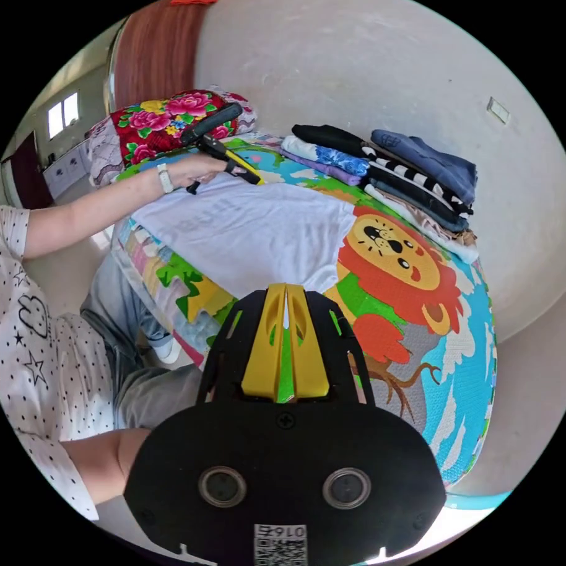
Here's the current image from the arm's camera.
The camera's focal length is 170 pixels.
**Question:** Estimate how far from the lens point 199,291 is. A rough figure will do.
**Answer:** 32 cm

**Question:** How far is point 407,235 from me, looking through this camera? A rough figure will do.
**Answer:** 56 cm

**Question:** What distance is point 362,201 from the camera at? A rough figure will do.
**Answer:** 66 cm

